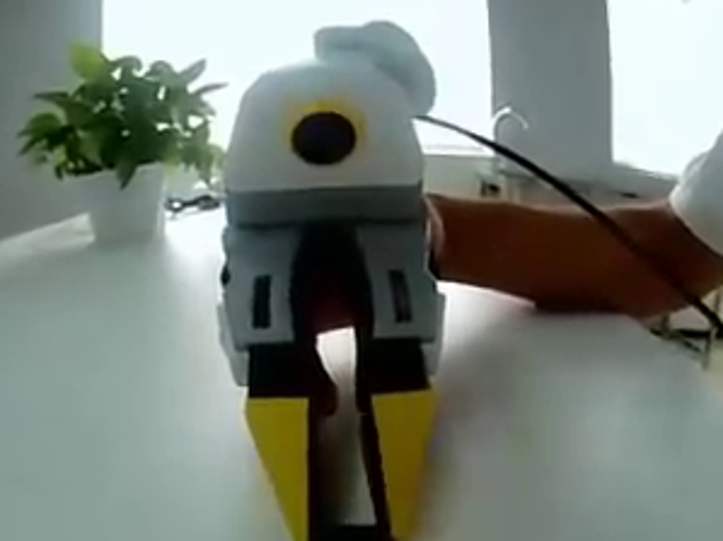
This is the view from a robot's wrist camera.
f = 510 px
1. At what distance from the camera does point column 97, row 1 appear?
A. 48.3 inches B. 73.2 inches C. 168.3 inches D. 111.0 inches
B.
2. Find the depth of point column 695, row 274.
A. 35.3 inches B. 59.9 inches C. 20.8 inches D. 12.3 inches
D.
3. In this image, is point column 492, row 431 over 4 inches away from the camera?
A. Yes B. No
A.
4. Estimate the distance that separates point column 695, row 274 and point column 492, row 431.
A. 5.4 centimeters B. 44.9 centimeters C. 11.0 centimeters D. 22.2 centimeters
D.
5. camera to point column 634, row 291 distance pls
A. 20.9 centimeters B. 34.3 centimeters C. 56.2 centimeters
B.
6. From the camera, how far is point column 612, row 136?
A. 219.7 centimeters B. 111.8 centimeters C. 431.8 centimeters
A.
